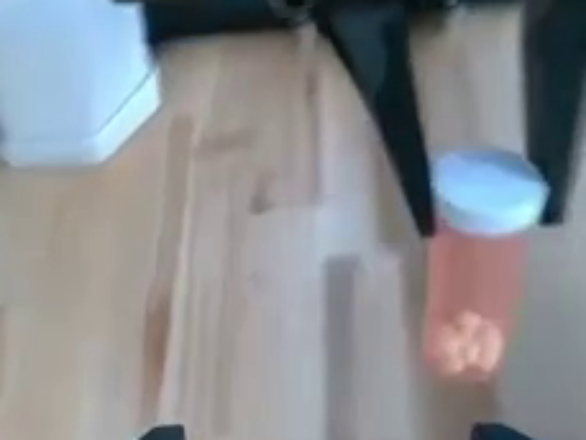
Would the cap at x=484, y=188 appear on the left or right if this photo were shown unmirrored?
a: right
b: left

a

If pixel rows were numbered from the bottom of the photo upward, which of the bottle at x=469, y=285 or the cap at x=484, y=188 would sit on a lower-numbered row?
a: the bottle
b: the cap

a

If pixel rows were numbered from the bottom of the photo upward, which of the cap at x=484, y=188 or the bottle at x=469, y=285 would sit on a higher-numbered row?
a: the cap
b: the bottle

a

